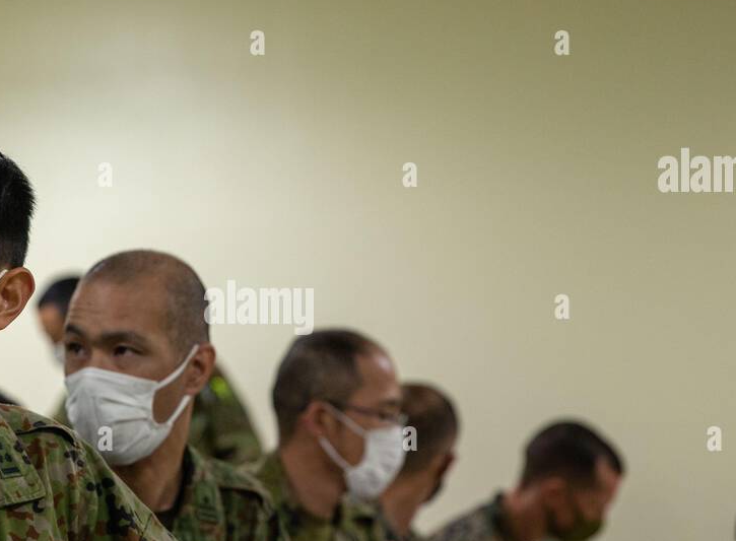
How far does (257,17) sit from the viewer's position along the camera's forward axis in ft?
13.4

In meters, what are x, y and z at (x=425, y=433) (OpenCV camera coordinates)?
(0.13, 0.38, 3.22)

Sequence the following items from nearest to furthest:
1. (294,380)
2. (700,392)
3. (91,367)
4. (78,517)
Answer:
1. (78,517)
2. (91,367)
3. (294,380)
4. (700,392)

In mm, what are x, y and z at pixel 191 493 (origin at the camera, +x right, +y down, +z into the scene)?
(-220, 279, 1715)

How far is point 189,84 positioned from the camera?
13.4 ft

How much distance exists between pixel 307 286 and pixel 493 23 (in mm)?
916

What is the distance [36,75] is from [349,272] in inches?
46.1

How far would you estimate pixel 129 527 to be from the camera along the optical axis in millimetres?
1217

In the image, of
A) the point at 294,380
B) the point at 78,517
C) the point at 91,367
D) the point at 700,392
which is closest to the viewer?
the point at 78,517

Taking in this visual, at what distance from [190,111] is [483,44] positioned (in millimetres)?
867

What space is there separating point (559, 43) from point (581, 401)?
1.02m

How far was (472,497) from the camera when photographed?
4.10m

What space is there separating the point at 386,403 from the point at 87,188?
1.78m

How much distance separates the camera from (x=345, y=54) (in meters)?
4.12

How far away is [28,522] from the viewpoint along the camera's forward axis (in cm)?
114

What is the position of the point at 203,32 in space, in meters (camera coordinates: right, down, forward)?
(-0.48, -0.70, 4.10)

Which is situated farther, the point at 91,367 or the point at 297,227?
the point at 297,227

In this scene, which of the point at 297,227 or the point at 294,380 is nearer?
the point at 294,380

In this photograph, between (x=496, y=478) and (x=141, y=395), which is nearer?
(x=141, y=395)

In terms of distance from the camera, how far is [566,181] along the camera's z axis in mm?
4088

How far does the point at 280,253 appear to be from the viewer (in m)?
4.10

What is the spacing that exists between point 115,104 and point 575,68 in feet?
4.33

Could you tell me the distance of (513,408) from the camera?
408cm
